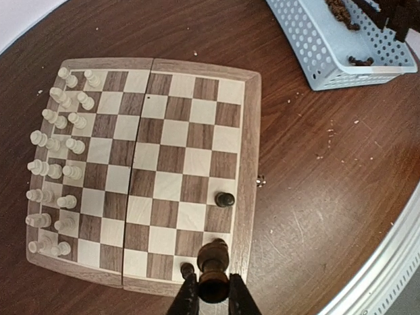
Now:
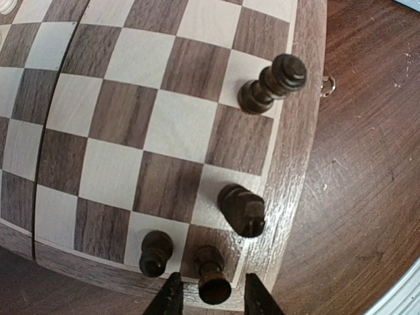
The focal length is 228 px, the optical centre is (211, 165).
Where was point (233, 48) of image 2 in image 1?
[210, 176]
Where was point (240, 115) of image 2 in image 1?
[216, 208]
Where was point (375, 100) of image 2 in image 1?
[301, 174]
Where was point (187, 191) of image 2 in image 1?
[197, 244]
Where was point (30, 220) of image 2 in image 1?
[120, 266]
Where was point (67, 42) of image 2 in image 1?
[128, 178]
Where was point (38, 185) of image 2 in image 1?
[125, 249]
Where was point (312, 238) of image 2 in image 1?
[269, 259]
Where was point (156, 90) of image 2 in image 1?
[178, 202]
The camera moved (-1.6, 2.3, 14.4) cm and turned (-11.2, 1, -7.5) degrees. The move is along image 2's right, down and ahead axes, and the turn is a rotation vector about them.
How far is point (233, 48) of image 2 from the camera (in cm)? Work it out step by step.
In image 1: (210, 176)
Lens distortion: too large to triangulate
Depth by eye ≈ 10.7 cm
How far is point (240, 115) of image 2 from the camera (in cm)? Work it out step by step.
In image 1: (216, 208)
Lens distortion: small
Without the rotation = (216, 208) rotated by (11.2, -1, 7.5) degrees = (209, 163)
Parallax in y = 163 − 115 = 48 px
Pixels from centre = 163 − 165 = -2 px
Depth = (focal length × move down − pixels from centre × move ahead) / parallax = (228 × 2.3 − (-2) × 14.4) / 48 = (524.4 − (-28.8)) / 48 = 553.2 / 48 = 11.5 cm
